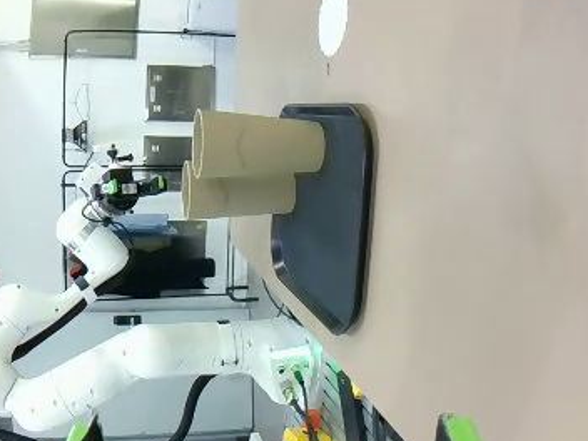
Guess how far point (x=57, y=393) is from the lens. Use inches. -> The camera is 41.8 inches from point (x=57, y=393).
Estimate the distance between the camera and point (x=386, y=306). Use inches. -> Roughly 23.4 inches.
Is it point (x=426, y=0) or point (x=573, y=70) that's farther from the camera? -> Point (x=426, y=0) is more distant.
From the camera's point of view, how much farther is point (x=22, y=299) than point (x=391, y=318)? Use inches. -> Depth difference is 23.0 inches.
What's the camera's distance to point (x=87, y=406)? Use inches. -> Maybe 42.6 inches.
